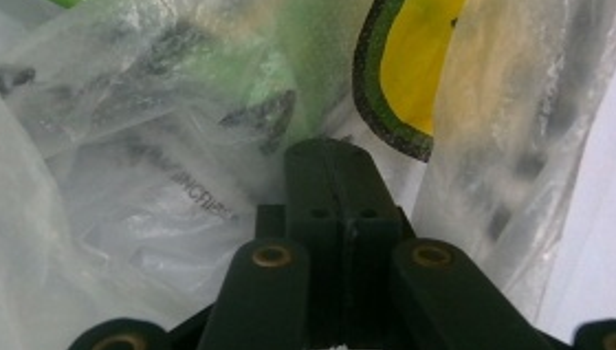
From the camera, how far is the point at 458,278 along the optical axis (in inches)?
2.74

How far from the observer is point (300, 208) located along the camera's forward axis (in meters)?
0.08

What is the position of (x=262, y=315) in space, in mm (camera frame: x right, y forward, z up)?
(-6, 60, -17)

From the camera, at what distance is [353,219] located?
0.08 metres

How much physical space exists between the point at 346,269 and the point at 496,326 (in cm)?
2.5

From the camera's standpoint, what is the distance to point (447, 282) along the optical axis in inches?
2.69

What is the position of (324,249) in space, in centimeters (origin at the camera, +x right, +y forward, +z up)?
(0.2, 7.8, -1.2)

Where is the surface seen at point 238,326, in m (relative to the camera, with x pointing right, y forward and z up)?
(-0.008, 0.058, -0.018)

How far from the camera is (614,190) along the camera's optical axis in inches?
5.38

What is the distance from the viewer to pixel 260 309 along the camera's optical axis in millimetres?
61

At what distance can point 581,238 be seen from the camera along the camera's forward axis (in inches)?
5.18

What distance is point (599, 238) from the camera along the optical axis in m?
0.13

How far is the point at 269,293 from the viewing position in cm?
6.3
